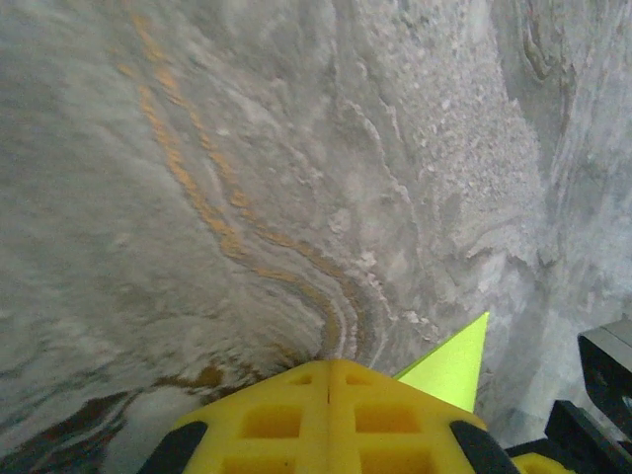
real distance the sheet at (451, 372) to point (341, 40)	12.6 centimeters
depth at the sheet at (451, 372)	14.9 centimeters
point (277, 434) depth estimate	7.2 centimeters
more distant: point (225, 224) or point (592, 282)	point (592, 282)
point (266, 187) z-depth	7.1 centimeters
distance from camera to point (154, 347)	6.3 centimeters
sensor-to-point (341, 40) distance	7.6 centimeters
